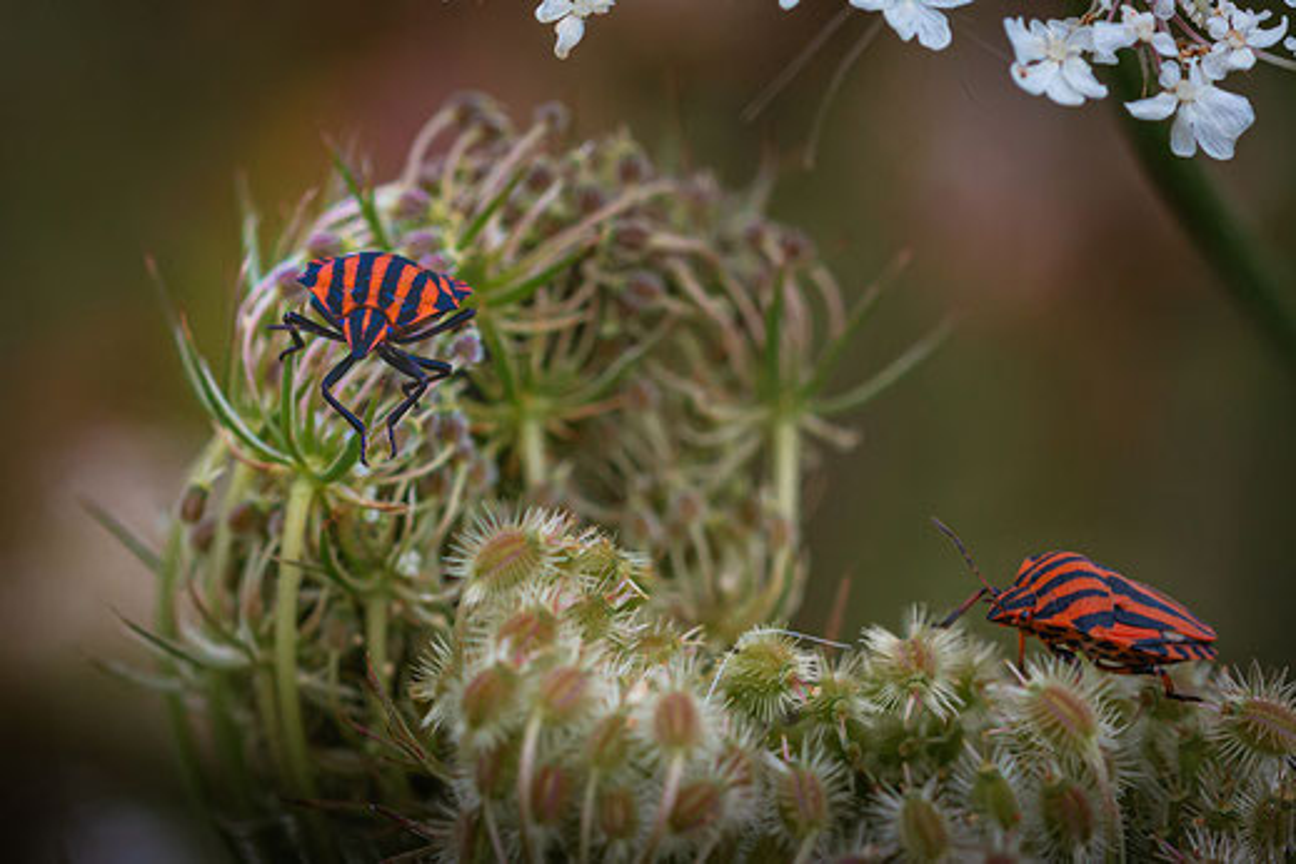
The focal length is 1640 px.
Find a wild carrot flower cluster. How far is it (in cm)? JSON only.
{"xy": [545, 410], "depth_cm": 8.9}
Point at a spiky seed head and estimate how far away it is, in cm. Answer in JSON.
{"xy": [1060, 712], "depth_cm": 6.5}
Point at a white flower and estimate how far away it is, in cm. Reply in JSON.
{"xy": [1197, 111], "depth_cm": 6.6}
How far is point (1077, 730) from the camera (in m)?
0.064
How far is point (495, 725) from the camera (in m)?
0.062
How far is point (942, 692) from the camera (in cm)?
6.9
